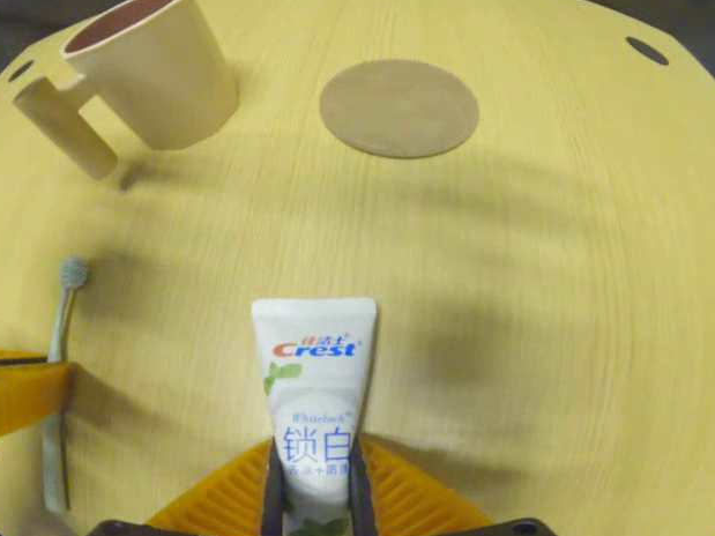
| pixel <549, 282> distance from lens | 7 in |
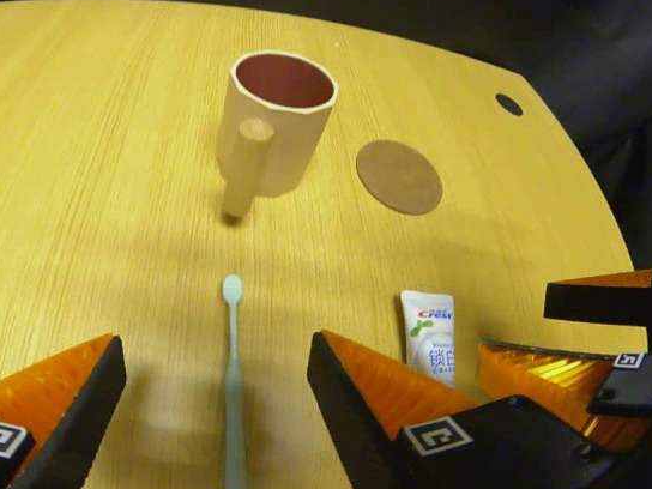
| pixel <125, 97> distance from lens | 10 in |
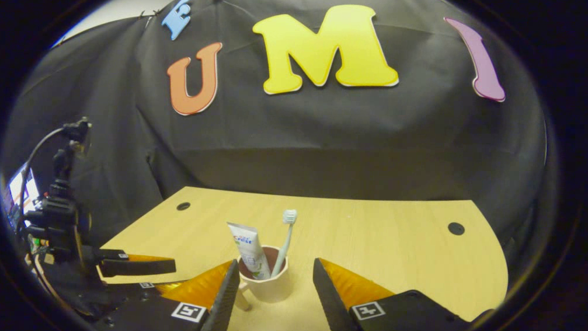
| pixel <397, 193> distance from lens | 19 in |
